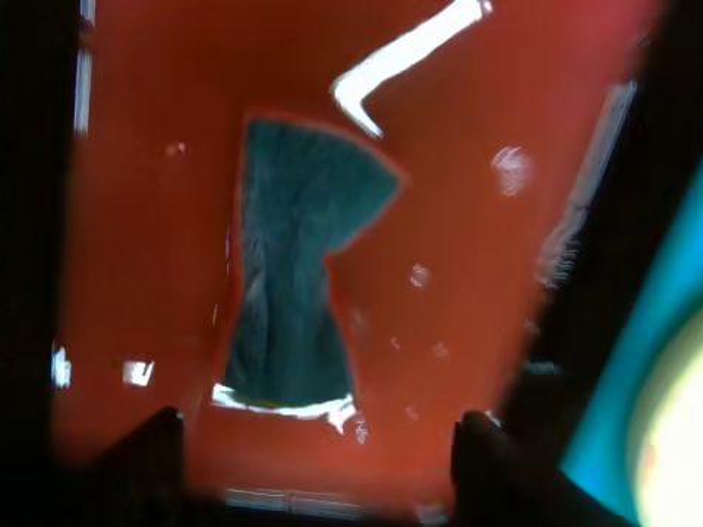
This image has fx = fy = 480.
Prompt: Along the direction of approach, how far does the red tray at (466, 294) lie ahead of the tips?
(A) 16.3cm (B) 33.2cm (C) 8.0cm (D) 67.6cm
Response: (C) 8.0cm

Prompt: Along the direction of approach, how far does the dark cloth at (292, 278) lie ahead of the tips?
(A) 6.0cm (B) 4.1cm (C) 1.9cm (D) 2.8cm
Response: (A) 6.0cm

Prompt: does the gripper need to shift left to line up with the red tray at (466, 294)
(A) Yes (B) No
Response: (B) No

